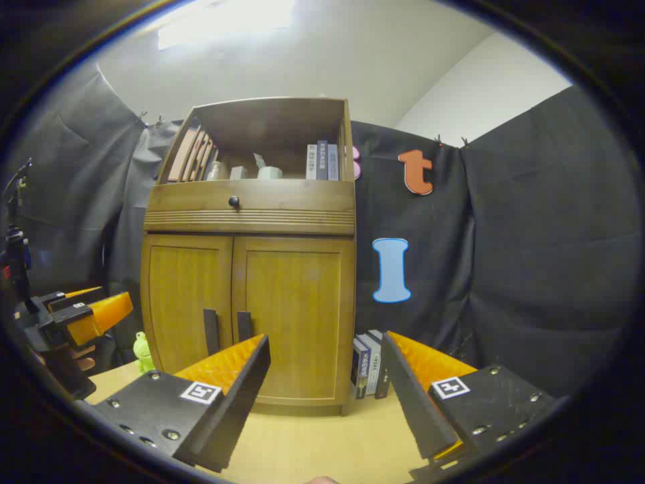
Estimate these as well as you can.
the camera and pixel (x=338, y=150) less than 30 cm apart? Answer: no
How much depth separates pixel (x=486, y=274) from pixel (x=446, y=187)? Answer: 24.0 cm
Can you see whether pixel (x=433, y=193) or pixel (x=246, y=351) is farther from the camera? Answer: pixel (x=433, y=193)
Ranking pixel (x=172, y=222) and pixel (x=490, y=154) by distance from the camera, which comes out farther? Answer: pixel (x=490, y=154)
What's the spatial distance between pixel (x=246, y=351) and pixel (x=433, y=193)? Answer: 118.9 cm
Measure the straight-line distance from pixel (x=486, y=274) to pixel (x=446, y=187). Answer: 58.0 cm
